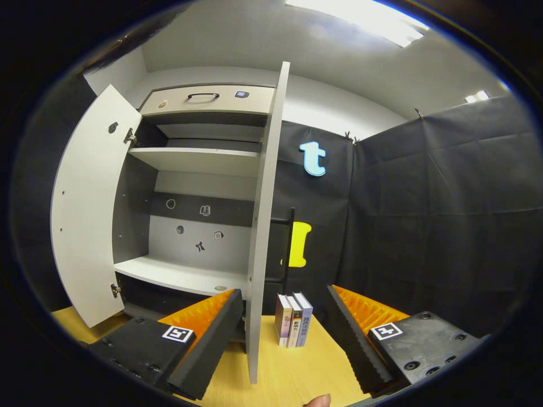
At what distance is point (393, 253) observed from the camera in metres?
0.750

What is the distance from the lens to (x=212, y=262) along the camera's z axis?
0.736 metres

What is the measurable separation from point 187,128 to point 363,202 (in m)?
1.080

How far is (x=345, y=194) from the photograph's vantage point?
119.2 cm

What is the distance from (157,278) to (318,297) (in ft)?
3.417

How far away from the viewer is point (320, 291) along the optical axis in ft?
3.541

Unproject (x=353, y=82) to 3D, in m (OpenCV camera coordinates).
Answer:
(1.492, -2.595, 2.424)

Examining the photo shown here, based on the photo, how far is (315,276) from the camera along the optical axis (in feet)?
3.586

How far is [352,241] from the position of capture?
3.470ft

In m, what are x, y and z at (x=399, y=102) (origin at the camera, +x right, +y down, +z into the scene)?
(2.632, -2.447, 2.519)

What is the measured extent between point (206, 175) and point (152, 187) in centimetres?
27.0

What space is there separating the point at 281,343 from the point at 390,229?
0.818m

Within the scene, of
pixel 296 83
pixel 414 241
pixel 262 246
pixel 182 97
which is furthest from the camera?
pixel 296 83

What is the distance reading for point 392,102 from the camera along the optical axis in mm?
2607

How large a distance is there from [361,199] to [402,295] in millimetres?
720

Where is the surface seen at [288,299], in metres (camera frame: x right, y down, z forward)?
(0.064, 0.432, 0.623)

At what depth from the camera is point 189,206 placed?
0.749 m

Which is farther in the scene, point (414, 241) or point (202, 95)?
point (414, 241)

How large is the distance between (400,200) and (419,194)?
125 mm

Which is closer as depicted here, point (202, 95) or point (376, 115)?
point (202, 95)

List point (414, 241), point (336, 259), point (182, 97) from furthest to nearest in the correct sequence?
1. point (336, 259)
2. point (414, 241)
3. point (182, 97)

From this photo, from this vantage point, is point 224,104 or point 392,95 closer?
point 224,104

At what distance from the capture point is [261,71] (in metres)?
2.241
